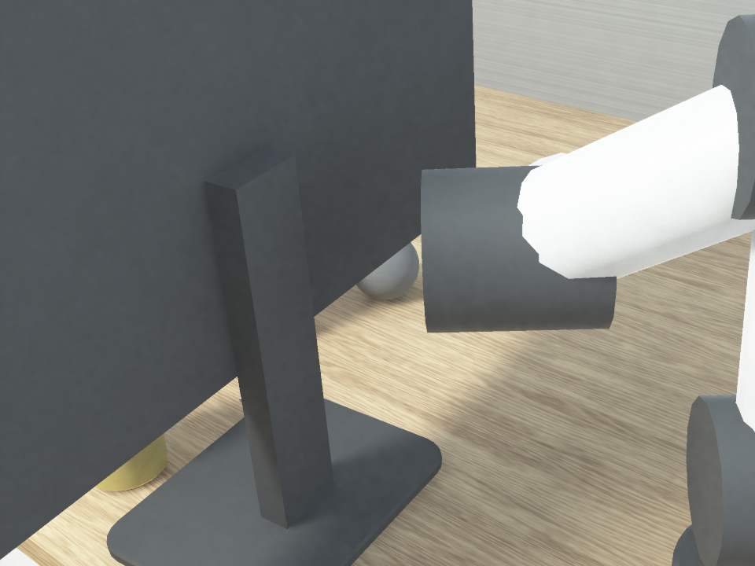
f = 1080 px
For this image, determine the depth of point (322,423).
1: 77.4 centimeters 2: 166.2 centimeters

1

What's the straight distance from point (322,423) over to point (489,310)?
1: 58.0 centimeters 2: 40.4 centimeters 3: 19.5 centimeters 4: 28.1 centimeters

3

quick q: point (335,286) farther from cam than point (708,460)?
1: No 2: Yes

2

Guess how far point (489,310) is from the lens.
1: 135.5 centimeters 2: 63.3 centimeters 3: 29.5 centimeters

2

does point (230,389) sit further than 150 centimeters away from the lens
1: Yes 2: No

2

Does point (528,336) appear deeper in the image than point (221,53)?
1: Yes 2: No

1

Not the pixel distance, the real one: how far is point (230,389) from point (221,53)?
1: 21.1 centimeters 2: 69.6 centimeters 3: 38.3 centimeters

3

